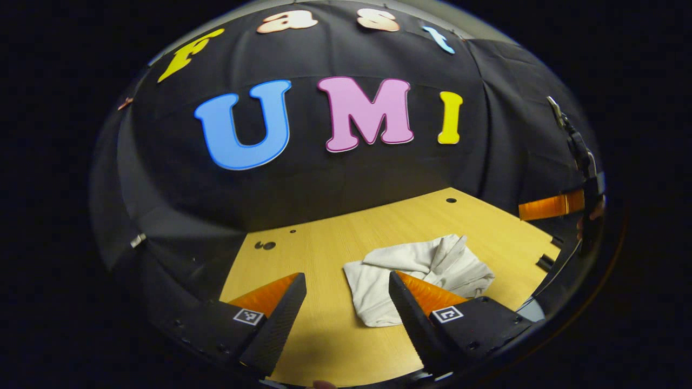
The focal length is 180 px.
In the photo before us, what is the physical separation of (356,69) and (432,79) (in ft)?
1.056

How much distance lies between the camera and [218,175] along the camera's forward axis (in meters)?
0.432

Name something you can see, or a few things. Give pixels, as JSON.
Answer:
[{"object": "wooden table", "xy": [303, 254]}]

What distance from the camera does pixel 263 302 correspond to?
75 millimetres

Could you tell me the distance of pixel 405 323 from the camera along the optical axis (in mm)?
74

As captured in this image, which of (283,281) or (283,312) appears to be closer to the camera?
(283,312)

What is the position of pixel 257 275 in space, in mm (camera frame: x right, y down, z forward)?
(-300, 305, 479)

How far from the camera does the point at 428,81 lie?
1.464 ft

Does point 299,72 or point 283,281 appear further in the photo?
point 299,72

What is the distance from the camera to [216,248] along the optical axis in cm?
54.2

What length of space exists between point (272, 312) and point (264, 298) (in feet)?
0.056

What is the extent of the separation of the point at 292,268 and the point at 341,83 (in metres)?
0.665

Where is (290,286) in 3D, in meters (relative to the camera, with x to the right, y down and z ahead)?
(-0.039, 0.071, 0.101)

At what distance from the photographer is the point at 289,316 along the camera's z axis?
0.251ft

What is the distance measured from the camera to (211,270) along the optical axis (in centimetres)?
50.7

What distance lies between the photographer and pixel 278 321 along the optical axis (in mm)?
61

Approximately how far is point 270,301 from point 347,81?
1.782 feet
